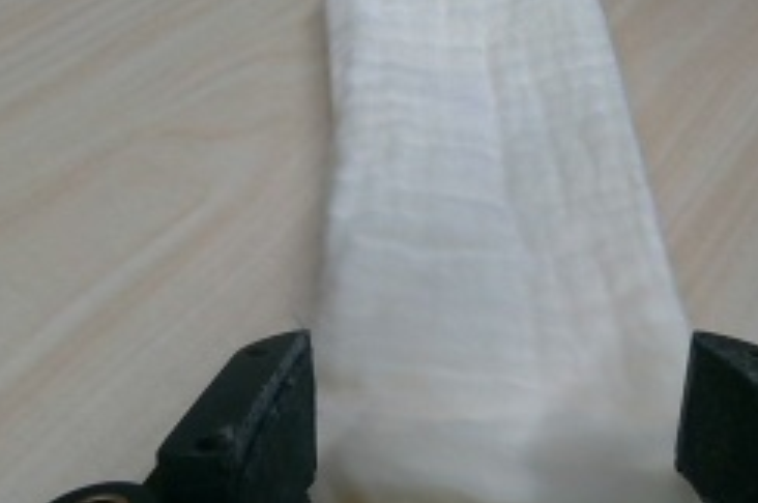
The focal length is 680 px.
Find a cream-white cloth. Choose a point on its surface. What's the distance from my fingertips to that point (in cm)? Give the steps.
Where the fingertips would meet: pixel (498, 383), depth ≈ 11.4 cm
Cream-white cloth: pixel (501, 495), depth ≈ 13.3 cm
Ahead = object depth - fingertip depth = 13.3 - 11.4 = 1.9 cm
Right of the fingertips ≈ 0.2 cm
Down from the fingertips ≈ 2.3 cm
Distance = √(ahead² + right² + down²) = √(1.9² + 0.2² + 2.3²) = 3.0 cm
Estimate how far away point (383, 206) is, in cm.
16.6
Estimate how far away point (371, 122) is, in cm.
17.8
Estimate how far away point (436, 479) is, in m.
0.134
